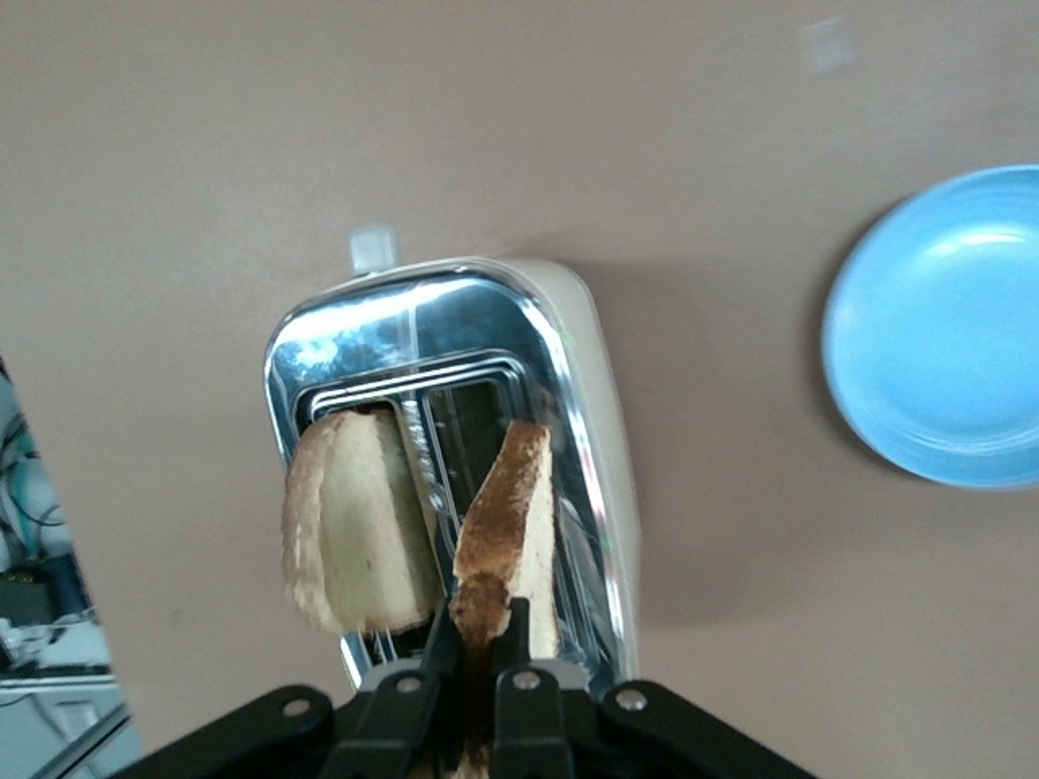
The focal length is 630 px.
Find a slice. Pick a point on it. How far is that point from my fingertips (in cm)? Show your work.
Where the fingertips would meet: at (485, 634), depth ≈ 16.4 cm
Slice: at (359, 563), depth ≈ 27.5 cm
Ahead = object depth − fingertip depth = 27.5 − 16.4 = 11.1 cm
Right of the fingertips ≈ -6.2 cm
Down from the fingertips ≈ 1.1 cm
Total distance = √(ahead² + right² + down²) = √(11.1² + (-6.2)² + 1.1²) = 12.8 cm
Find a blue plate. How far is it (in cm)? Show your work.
Location: (932, 309)
Edge pixels: (930, 190), (930, 477)
Size in pixels = 477 − 190 = 287 px
Real size ≈ 18.3 cm
Depth = focal length × real size ÷ size in pixels = 630 × 18.3 ÷ 287 = 40.2 cm
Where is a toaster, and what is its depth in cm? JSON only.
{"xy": [466, 344], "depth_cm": 27.8}
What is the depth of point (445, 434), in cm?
29.7
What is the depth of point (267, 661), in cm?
56.6
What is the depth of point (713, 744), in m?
0.097
